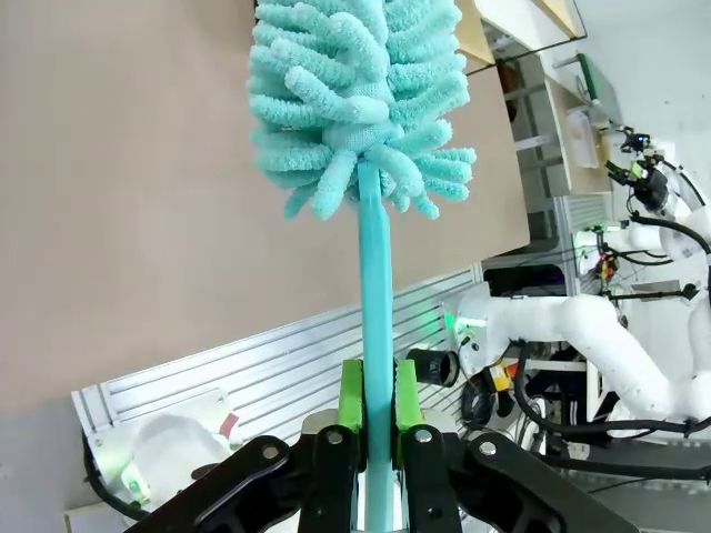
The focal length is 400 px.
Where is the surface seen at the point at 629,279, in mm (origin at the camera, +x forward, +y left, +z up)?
(2593, -2083, -51)

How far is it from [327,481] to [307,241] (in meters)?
0.49

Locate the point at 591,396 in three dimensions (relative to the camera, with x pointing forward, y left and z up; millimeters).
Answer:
(1892, -1296, -687)

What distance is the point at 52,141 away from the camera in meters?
0.34

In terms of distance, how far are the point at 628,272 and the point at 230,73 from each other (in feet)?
10.13

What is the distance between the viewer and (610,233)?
1829mm

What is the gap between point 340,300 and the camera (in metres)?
0.60

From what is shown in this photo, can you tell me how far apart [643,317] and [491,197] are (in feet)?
10.47

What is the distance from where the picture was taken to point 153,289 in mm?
420

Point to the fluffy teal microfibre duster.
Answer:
(356,99)

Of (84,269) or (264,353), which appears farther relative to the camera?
(264,353)

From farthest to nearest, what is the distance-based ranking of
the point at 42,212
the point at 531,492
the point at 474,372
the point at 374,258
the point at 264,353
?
the point at 474,372 > the point at 264,353 > the point at 42,212 > the point at 374,258 > the point at 531,492

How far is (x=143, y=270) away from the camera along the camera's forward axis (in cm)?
41.2

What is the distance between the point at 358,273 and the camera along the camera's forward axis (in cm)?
62.9

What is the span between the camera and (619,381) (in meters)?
0.72

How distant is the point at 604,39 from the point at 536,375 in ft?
9.99

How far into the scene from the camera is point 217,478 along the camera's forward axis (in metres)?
0.09

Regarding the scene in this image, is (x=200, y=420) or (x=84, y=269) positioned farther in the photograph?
(x=200, y=420)
